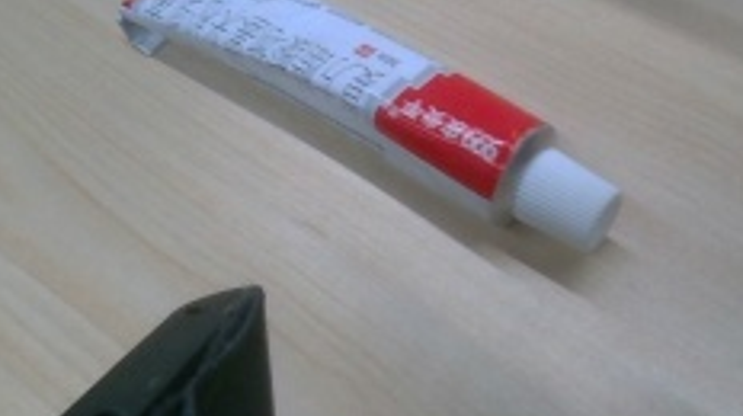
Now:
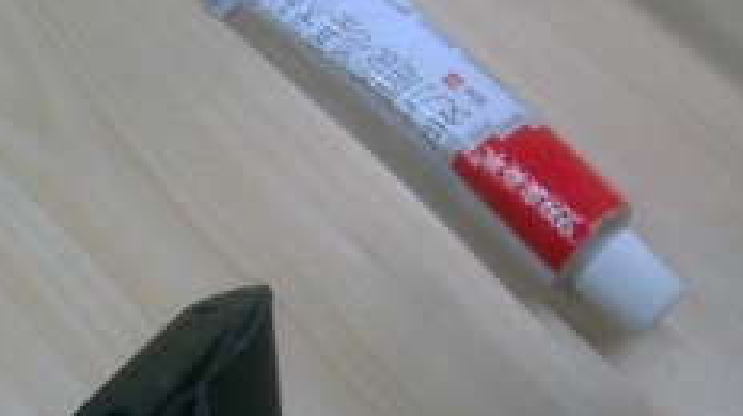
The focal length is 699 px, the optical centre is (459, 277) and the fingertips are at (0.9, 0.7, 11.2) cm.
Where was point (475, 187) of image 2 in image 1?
[398, 137]
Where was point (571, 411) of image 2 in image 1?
[535, 341]
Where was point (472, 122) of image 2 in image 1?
[387, 80]
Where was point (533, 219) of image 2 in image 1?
[456, 152]
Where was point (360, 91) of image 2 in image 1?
[281, 81]
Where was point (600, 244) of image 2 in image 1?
[527, 164]
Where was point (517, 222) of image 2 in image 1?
[443, 160]
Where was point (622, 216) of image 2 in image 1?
[545, 135]
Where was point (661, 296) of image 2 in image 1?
[597, 202]
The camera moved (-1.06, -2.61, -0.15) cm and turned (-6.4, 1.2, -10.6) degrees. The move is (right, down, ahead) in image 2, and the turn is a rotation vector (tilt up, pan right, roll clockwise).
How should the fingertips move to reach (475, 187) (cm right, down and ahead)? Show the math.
In image 1: (398, 137)
Lens distortion: small
Without the rotation = (398, 137) rotated by (6.4, -1.2, 10.6) degrees = (416, 43)
Shift in y = 43 - 187 = -144 px
Pixels from centre = 43 - 277 = -234 px
Depth = (focal length * move down - pixels from centre * move ahead) / shift = (699 * (-2.61) - (-234) * (-0.15)) / (-144) = (-1824.39 - 35.1) / (-144) = -1859.49 / (-144) = 12.9 cm
Right of the camera = (x - centre x) * depth / focal length = (475 - 459) * 12.9 / 699 = 0.3 cm
Down from the camera = (y - centre y) * depth / focal length = (187 - 277) * 12.9 / 699 = -1.7 cm
Offset = (right, down, depth) - fingertips = (0.3, -1.7, 12.9) - (0.9, 0.7, 11.2) = (-0.6, -2.4, 1.7) cm
Would the fingertips close on that exact spot? no
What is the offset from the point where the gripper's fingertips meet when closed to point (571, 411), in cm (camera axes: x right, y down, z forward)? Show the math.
In image 1: (535, 341)
Lens distortion: small
Without the rotation = (535, 341) rotated by (6.4, -1.2, 10.6) degrees = (514, 275)
Shift in y = 275 - 411 = -136 px
Pixels from centre = 275 - 277 = -2 px
Depth = (focal length * move down - pixels from centre * move ahead) / shift = (699 * (-2.61) - (-2) * (-0.15)) / (-136) = (-1824.39 - 0.3) / (-136) = -1824.69 / (-136) = 13.4 cm
Right of the camera = (x - centre x) * depth / focal length = (571 - 459) * 13.4 / 699 = 2.1 cm
Down from the camera = (y - centre y) * depth / focal length = (411 - 277) * 13.4 / 699 = 2.6 cm
Offset = (right, down, depth) - fingertips = (2.1, 2.6, 13.4) - (0.9, 0.7, 11.2) = (1.2, 1.9, 2.2) cm
Would the fingertips close on that exact spot? no
